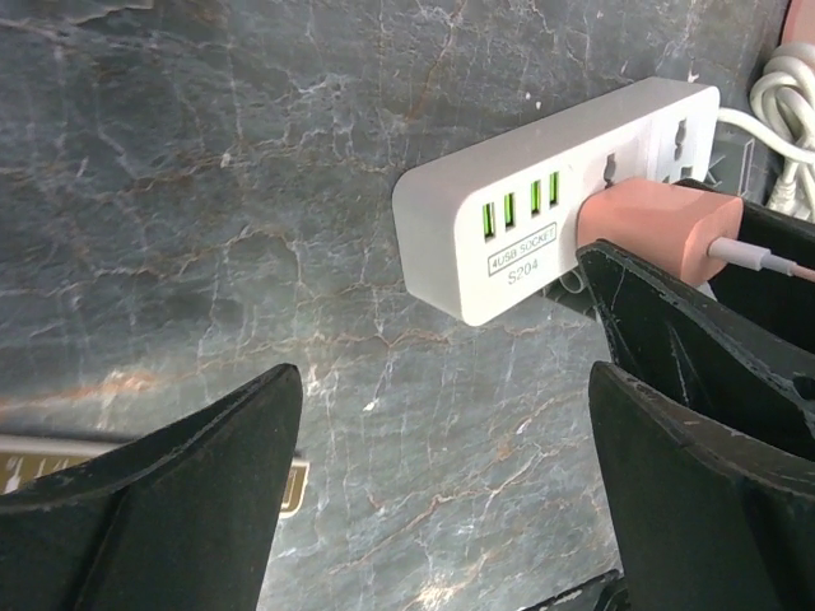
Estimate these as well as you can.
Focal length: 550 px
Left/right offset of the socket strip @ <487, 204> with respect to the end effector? right 1.4 cm
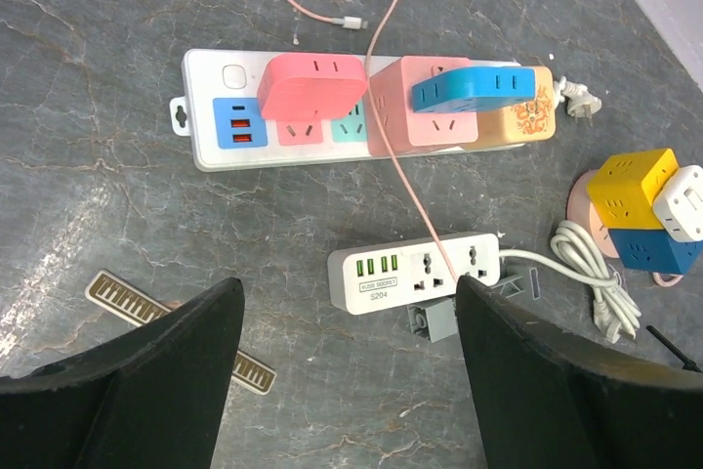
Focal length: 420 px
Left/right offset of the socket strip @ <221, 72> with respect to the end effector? left 8.5 cm
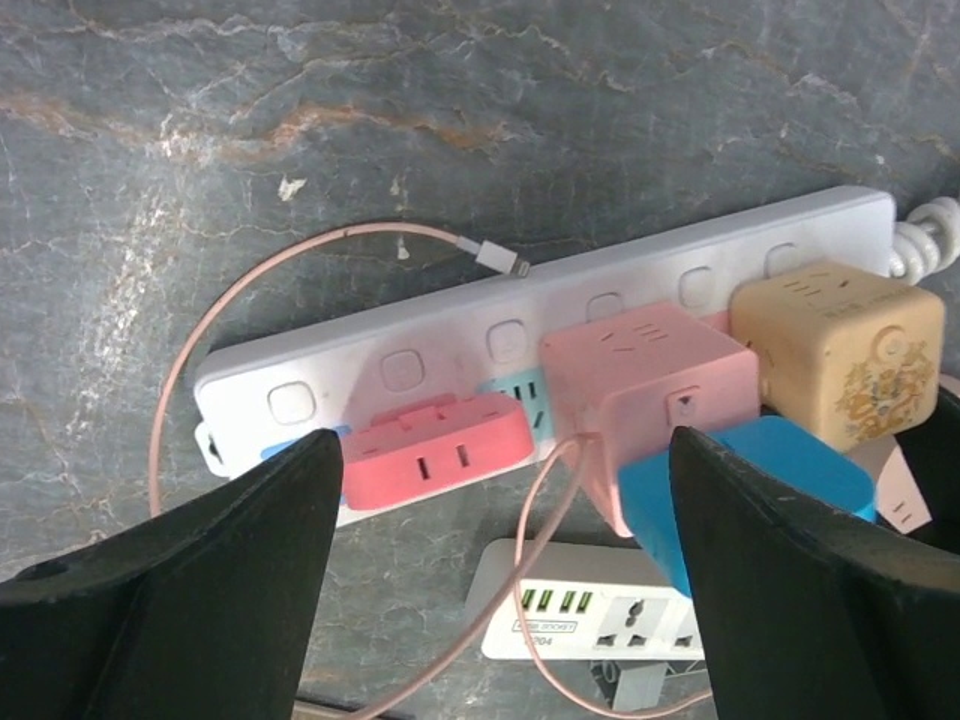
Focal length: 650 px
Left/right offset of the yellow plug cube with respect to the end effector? right 11.9 cm
